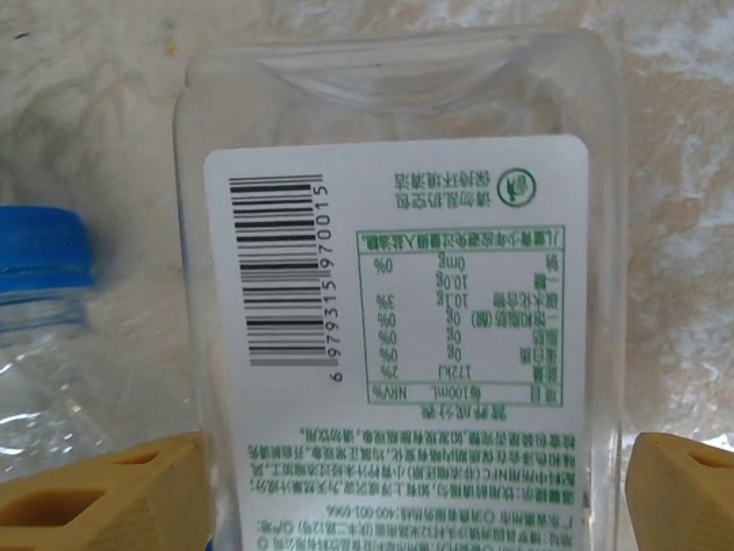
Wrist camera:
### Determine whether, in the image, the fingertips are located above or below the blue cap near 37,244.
below

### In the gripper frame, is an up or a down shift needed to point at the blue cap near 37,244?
up

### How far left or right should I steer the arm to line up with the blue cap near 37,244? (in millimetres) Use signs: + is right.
-78

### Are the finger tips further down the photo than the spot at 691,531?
no

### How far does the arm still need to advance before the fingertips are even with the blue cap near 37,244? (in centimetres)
2.7

